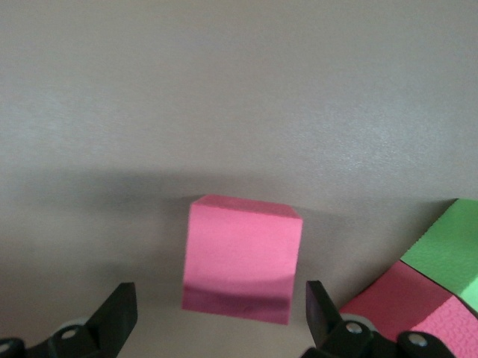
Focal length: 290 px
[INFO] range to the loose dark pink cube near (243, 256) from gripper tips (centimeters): 2.6
